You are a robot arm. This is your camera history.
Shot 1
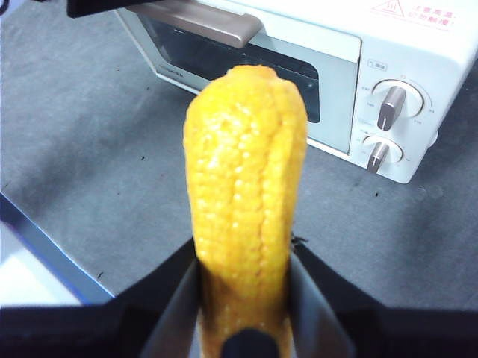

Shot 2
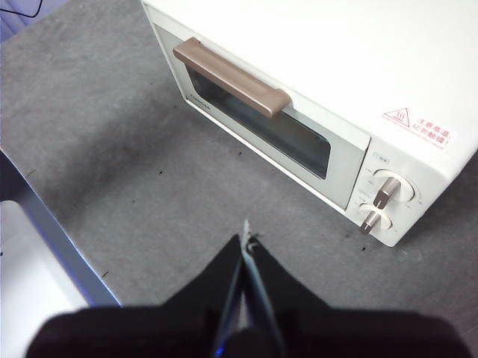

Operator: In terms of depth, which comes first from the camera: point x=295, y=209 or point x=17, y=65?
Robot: point x=295, y=209
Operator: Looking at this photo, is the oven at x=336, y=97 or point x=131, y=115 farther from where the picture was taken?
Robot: point x=131, y=115
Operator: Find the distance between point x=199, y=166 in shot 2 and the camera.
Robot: 0.499 m
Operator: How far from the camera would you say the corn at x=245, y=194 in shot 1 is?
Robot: 0.092 m
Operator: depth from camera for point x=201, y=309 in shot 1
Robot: 0.114 m
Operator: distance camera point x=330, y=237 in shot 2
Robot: 0.428 m
